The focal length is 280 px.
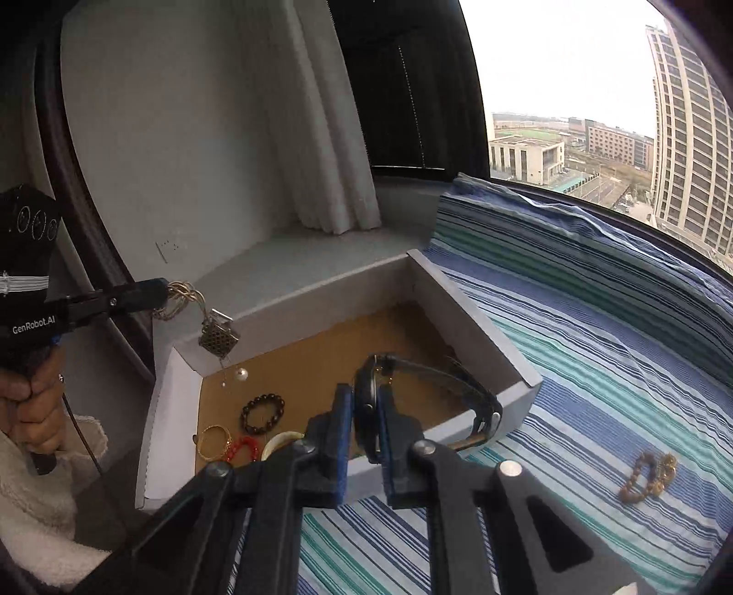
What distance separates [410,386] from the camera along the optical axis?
0.38 m

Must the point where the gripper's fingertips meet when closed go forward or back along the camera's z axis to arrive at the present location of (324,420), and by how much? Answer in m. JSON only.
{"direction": "back", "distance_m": 0.040}

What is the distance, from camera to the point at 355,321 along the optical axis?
0.50 metres

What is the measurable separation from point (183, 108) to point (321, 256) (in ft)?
2.30

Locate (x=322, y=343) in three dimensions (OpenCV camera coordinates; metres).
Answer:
(-0.069, 0.047, 0.482)

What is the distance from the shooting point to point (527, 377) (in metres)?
0.24

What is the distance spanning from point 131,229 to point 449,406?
1014 millimetres

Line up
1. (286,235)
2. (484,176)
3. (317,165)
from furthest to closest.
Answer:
1. (286,235)
2. (317,165)
3. (484,176)

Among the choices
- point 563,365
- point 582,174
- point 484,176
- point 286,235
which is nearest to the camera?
point 563,365

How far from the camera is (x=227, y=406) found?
16.25 inches

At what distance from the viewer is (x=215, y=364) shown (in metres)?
0.47

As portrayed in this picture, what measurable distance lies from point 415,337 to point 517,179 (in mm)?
515

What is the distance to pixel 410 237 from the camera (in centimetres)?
71.4

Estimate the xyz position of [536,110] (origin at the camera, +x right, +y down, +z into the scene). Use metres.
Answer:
(0.404, -0.479, 0.429)

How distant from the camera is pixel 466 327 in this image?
0.34 meters

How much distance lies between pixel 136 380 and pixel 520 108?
1.34 meters

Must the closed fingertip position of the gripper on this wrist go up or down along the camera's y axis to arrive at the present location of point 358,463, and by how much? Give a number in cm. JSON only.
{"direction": "down", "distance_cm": 9.0}

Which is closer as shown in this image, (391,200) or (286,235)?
(391,200)

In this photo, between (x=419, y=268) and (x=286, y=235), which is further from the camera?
(x=286, y=235)

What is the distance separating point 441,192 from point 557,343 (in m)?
0.45

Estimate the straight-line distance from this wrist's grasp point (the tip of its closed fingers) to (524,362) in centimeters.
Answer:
20.3

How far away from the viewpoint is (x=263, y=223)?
95.3cm

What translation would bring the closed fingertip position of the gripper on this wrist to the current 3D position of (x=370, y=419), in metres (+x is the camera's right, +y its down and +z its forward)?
(0.002, 0.002, -0.029)

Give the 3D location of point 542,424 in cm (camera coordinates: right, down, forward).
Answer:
(22.6, 13.7, 28.5)

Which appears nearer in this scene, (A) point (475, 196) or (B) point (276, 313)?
(B) point (276, 313)

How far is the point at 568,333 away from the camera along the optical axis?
370mm

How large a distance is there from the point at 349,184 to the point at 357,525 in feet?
2.59
